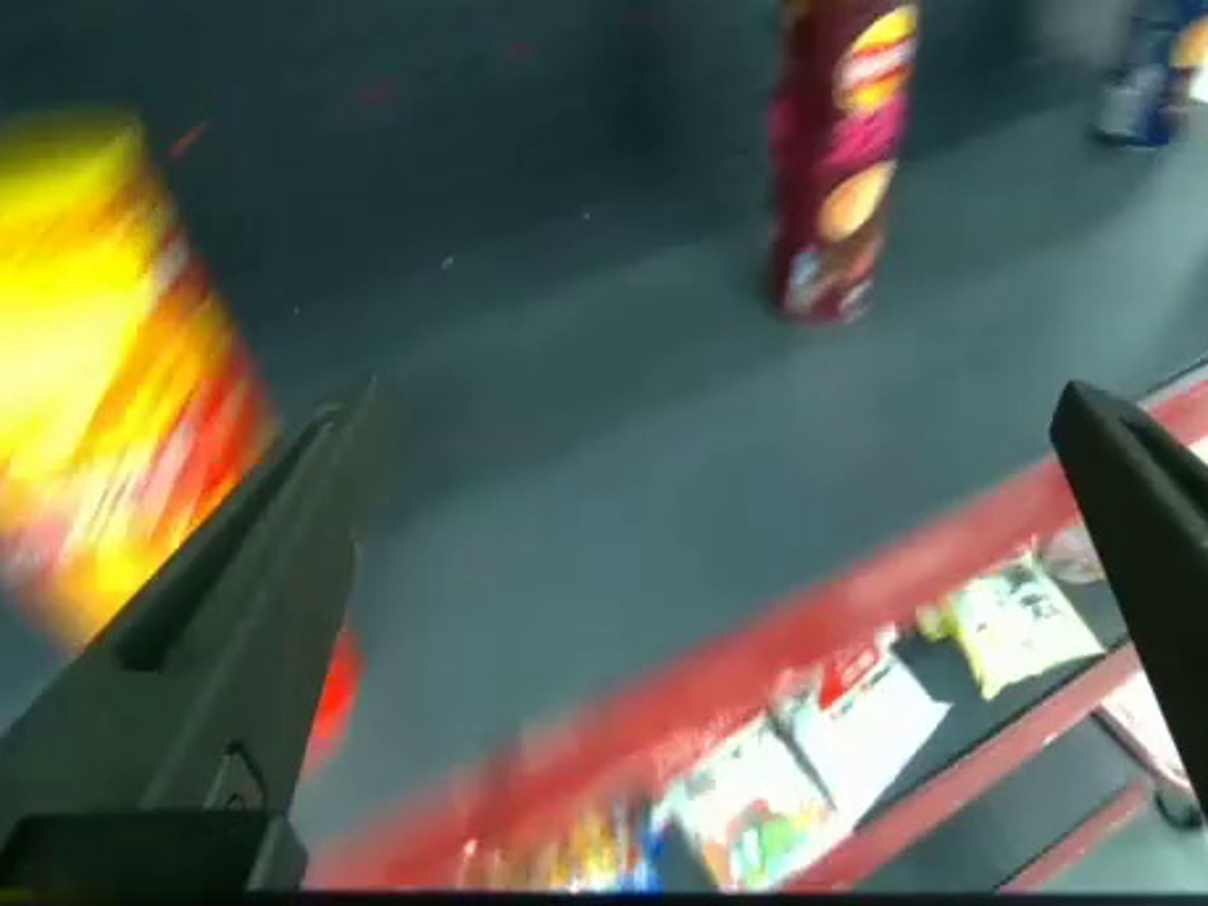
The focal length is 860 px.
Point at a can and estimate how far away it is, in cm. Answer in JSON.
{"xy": [835, 46], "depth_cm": 43.2}
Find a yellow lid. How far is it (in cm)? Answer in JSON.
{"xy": [46, 164], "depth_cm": 29.9}
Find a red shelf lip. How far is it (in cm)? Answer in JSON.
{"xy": [630, 738], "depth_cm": 36.8}
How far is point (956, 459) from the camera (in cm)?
45.1
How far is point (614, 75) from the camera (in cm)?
53.1
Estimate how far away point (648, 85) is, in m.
0.548
